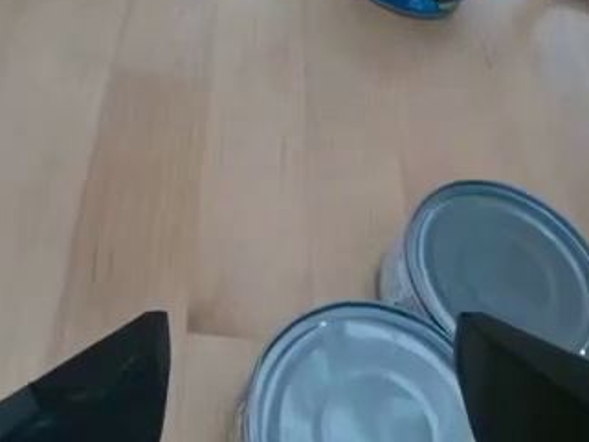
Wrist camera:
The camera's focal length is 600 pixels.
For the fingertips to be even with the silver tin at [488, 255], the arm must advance 11.8 centimetres.
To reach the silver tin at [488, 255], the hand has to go right.
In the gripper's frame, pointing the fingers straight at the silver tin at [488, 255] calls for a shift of 7.7 centimetres to the right and 3.0 centimetres down.
